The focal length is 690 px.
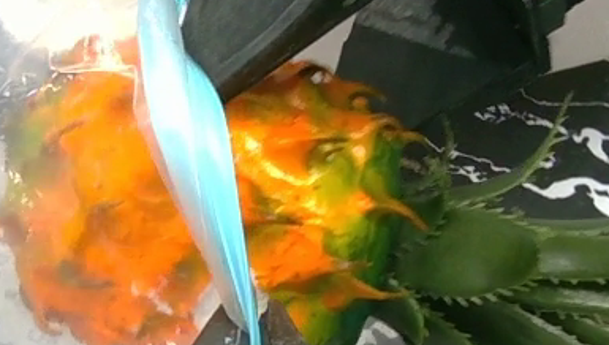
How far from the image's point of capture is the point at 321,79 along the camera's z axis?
17.1 cm

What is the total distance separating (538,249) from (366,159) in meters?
0.044

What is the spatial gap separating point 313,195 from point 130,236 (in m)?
0.042

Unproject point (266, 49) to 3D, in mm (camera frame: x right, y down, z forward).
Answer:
(-8, -25, 145)

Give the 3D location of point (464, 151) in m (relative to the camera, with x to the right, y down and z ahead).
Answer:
(0.102, -0.013, 0.448)

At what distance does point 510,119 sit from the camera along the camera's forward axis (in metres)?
0.463

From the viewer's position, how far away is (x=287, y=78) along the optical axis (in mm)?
167

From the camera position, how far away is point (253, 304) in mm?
126

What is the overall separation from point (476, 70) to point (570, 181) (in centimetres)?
24.3

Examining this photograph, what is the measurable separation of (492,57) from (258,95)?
0.092m

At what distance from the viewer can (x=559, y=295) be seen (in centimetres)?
15.8

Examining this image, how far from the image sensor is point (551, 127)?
459 mm

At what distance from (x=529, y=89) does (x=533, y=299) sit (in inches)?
13.63

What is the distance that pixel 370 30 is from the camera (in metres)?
0.233

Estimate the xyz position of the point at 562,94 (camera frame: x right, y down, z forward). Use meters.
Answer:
(0.172, -0.052, 0.475)

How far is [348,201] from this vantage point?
15.5 centimetres

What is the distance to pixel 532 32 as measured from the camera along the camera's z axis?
0.198m

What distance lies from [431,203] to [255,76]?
5.3 centimetres
